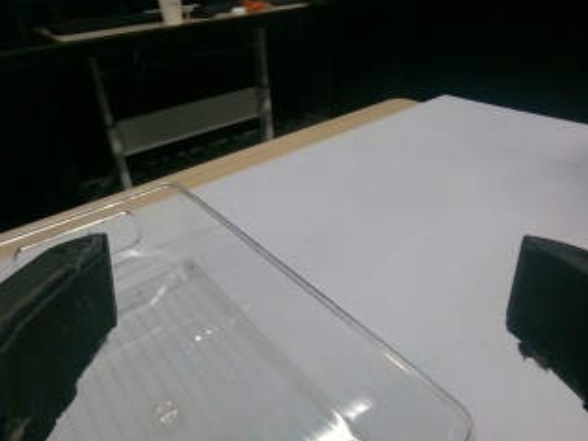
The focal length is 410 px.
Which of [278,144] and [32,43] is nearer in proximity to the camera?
[278,144]

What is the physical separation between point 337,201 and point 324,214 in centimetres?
3.1

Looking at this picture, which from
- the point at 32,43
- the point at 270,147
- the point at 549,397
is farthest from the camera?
the point at 32,43

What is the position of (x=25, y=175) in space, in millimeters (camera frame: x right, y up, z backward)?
(-894, 149, -1296)

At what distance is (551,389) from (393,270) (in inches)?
5.17

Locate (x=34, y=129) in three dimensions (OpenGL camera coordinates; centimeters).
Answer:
(-82.9, 29.1, -124.6)

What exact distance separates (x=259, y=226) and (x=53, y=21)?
169.6 centimetres

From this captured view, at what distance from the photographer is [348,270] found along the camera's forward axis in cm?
34.0

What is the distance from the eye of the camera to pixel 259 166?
52.0cm

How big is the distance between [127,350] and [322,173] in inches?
11.91

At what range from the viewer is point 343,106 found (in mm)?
1558

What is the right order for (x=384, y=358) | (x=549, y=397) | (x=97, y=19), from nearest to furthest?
(x=384, y=358) → (x=549, y=397) → (x=97, y=19)

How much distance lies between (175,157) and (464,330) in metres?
2.214

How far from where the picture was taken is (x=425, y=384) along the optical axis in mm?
157

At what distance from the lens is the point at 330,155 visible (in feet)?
1.758

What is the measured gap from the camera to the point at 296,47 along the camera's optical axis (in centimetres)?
234.0

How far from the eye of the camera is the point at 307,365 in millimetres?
261

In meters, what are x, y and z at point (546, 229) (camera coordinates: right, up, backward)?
(0.229, -0.008, -0.376)

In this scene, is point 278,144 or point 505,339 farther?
point 278,144

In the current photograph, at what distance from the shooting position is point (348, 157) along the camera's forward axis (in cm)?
52.9

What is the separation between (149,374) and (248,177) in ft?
0.943

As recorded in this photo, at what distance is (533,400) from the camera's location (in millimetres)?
236

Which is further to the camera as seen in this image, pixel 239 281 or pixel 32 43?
pixel 32 43
